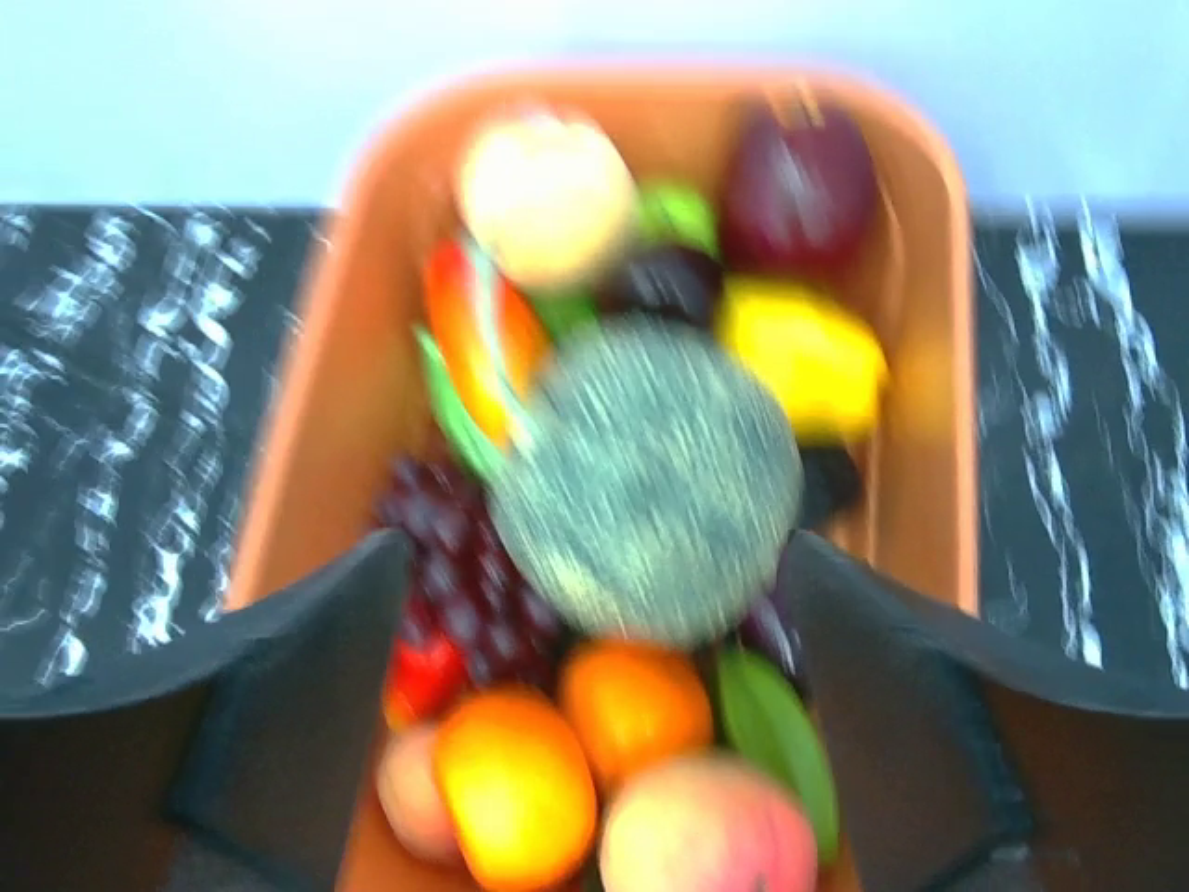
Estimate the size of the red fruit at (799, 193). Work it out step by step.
Real span ~ 7.3 cm
Edges: (795, 276), (804, 103)
Span in pixels = sqrt((804 - 795)**2 + (276 - 103)**2) = 173 px
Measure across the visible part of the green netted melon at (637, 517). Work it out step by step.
Real span ~ 11.8 cm
Edges: (586, 632), (715, 344)
Span in pixels = sqrt((715 - 586)**2 + (632 - 344)**2) = 316 px
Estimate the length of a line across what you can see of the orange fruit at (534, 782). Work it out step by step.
Real span ~ 5.6 cm
Edges: (449, 813), (588, 764)
Span in pixels = sqrt((588 - 449)**2 + (813 - 764)**2) = 147 px
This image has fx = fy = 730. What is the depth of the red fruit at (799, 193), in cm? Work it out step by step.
Depth = focal length * real span / span in pixels = 730 * 7.3 / 173 = 30.8 cm
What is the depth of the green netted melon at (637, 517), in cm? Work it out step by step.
Depth = focal length * real span / span in pixels = 730 * 11.8 / 316 = 27.3 cm
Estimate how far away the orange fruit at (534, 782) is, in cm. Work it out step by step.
Depth = focal length * real span / span in pixels = 730 * 5.6 / 147 = 27.8 cm
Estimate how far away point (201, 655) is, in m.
0.085
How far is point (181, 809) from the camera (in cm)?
6.9
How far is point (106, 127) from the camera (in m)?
0.486
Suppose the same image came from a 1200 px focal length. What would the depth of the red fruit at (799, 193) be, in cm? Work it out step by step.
Depth = focal length * real span / span in pixels = 1200 * 7.3 / 173 = 50.6 cm
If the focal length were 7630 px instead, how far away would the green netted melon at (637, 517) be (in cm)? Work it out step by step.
Depth = focal length * real span / span in pixels = 7630 * 11.8 / 316 = 284.9 cm
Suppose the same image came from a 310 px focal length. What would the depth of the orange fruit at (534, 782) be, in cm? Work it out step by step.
Depth = focal length * real span / span in pixels = 310 * 5.6 / 147 = 11.8 cm
